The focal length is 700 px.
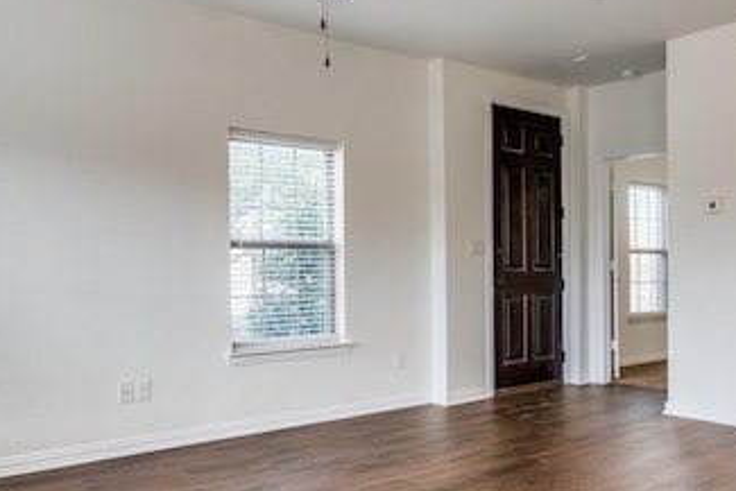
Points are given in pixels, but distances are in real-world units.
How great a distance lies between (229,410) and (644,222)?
16.9 ft

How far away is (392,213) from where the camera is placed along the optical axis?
5462 millimetres

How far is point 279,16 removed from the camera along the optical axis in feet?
15.5

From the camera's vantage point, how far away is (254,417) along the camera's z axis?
475 cm

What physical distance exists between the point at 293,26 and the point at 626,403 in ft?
12.5

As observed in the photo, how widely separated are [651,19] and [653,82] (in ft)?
4.69

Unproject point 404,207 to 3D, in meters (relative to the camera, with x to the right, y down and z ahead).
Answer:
(0.30, -0.30, 5.53)

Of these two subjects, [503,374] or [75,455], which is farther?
[503,374]

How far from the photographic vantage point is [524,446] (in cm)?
422

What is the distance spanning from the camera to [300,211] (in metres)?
5.05

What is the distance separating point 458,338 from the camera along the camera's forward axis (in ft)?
18.4

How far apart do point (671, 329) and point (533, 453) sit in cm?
169

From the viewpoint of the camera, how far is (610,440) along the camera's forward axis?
4305 mm

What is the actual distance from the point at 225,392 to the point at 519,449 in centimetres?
193

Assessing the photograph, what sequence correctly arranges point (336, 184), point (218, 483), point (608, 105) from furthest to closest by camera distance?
point (608, 105)
point (336, 184)
point (218, 483)

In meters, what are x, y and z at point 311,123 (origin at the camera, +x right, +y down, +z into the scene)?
(-0.39, -0.87, 5.03)

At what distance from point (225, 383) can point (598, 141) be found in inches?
156

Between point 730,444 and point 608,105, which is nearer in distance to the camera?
point 730,444

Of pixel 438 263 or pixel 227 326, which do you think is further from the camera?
pixel 438 263

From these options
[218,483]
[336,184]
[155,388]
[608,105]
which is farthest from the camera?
[608,105]

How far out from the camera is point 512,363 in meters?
5.95

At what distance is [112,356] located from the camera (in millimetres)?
4254

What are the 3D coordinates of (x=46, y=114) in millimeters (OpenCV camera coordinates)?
(-1775, -730, 4067)
